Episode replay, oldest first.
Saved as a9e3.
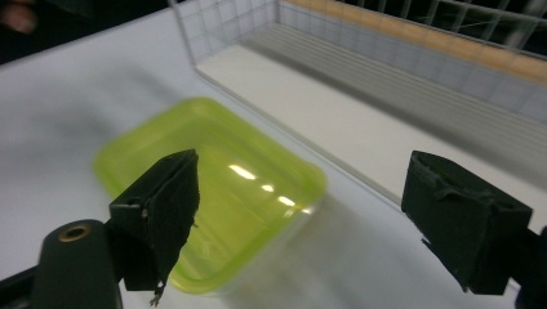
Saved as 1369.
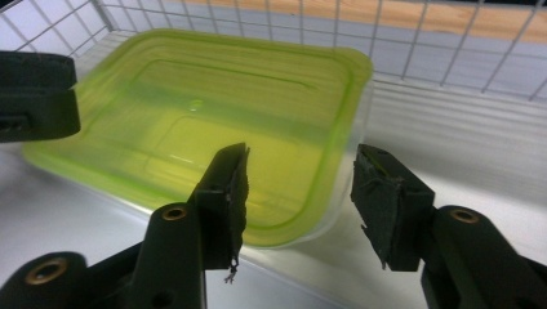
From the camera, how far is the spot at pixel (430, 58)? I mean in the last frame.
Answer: 19.5 cm.
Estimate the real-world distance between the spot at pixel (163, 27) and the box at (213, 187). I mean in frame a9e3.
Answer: 35.3 cm.
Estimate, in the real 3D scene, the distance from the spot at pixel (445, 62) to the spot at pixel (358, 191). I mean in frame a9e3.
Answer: 21.7 cm.
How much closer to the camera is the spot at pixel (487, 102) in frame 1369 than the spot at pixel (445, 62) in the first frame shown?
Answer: 15.2 cm.
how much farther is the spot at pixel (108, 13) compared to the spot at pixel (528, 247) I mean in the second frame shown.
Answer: 15.4 cm.
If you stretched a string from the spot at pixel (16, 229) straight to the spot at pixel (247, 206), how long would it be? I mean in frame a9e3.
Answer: 19.2 cm.
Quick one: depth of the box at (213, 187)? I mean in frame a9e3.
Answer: 24.7 cm.
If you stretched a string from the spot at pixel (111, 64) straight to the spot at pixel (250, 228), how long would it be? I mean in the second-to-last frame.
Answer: 33.6 cm.
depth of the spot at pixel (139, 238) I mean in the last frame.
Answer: 16.8 cm.
